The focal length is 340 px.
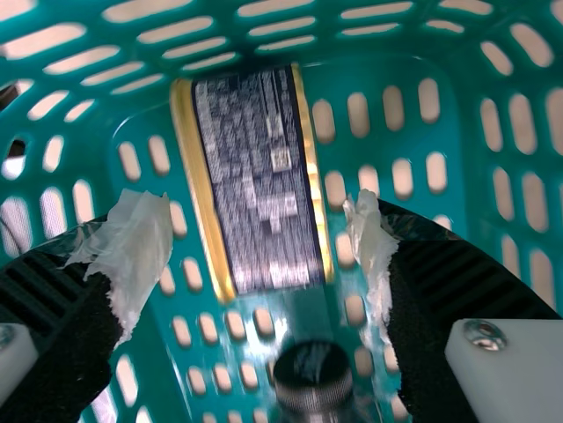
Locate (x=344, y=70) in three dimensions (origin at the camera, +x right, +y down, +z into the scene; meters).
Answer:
(0.030, -0.065, 0.164)

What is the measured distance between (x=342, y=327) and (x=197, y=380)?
98 millimetres

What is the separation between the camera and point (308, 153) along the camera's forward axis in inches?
5.15

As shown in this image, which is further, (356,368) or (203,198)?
(356,368)

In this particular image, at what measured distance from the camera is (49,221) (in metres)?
0.159

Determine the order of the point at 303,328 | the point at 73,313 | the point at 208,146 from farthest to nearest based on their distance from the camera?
the point at 303,328
the point at 208,146
the point at 73,313

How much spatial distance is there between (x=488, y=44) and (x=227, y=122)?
0.107 m

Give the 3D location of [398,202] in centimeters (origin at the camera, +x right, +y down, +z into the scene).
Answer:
(6.1, -0.2, 18.0)

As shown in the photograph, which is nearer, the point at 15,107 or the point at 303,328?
the point at 15,107

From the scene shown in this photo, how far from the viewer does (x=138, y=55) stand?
0.128 metres

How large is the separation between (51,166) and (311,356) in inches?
6.17

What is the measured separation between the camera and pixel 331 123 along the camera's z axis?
17.1cm

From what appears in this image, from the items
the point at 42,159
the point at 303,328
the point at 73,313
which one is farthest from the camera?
the point at 303,328

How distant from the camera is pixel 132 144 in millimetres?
180

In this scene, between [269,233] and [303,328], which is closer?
[269,233]

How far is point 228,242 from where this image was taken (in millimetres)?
140

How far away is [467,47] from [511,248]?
0.092 meters

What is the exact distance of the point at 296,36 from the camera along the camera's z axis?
138 mm

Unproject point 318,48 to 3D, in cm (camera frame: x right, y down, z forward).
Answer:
(1.6, -7.0, 15.2)

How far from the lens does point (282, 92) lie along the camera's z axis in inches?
4.98

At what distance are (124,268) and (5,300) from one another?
2.6 centimetres

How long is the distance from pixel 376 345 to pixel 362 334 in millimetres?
11

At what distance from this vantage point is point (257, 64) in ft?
0.518
